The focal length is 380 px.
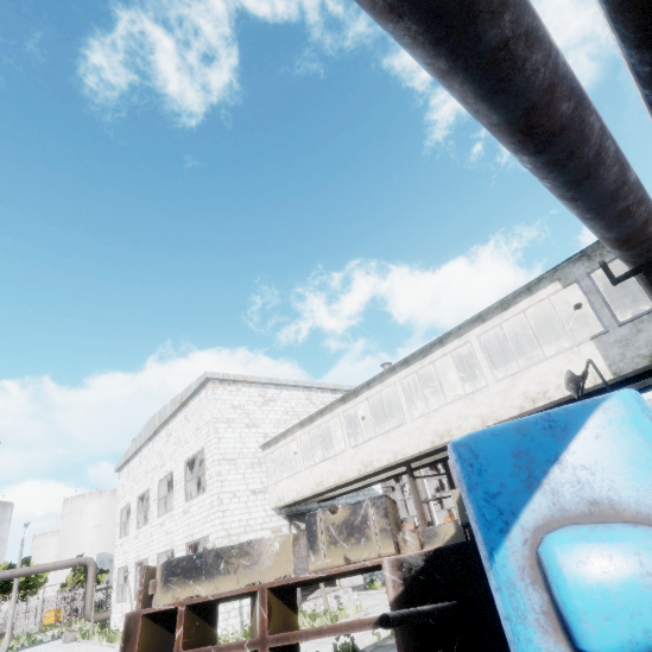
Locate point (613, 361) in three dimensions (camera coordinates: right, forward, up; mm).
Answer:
(6523, 8291, -839)

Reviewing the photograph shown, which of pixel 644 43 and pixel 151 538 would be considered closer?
pixel 644 43

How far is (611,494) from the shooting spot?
2842 mm

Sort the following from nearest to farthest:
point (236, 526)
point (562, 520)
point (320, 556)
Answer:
point (562, 520), point (320, 556), point (236, 526)

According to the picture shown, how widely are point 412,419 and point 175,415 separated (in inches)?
633

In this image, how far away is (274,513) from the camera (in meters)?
18.0

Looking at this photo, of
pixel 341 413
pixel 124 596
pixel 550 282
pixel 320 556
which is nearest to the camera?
pixel 320 556

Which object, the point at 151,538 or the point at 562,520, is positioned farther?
the point at 151,538

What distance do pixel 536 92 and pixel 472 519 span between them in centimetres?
336

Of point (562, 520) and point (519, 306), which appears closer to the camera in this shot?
point (562, 520)

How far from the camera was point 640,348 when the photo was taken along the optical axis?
26.1ft

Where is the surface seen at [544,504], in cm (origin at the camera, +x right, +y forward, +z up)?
(180, 298, -148)

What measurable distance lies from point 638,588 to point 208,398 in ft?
62.4

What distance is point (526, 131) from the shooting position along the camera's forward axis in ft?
8.59

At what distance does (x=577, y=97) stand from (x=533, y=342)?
39.9 ft

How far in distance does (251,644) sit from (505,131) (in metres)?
6.76

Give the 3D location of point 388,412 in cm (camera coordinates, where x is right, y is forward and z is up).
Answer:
(302, 1781, -421)

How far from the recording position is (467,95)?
7.90 ft

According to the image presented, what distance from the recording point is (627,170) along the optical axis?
3.28 meters

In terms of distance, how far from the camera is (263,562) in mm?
5972

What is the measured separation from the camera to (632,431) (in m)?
3.03

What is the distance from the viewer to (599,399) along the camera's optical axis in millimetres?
3267

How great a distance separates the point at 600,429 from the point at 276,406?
19.2 meters
